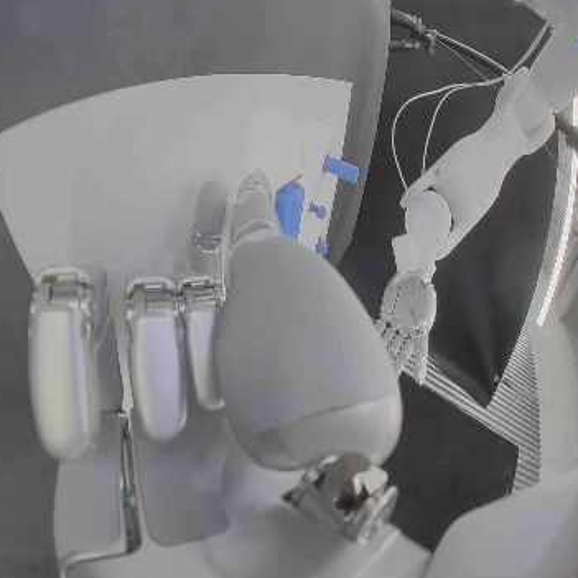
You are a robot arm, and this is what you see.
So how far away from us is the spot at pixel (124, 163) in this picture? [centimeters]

approx. 6.8 cm

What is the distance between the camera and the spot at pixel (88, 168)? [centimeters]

approx. 5.5 cm

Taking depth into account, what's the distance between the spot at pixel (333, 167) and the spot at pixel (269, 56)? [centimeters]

approx. 14.4 cm

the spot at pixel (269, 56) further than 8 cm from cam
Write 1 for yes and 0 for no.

1

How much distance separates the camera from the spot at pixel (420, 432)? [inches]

approx. 34.6 in

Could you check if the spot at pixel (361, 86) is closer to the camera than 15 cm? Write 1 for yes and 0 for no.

0

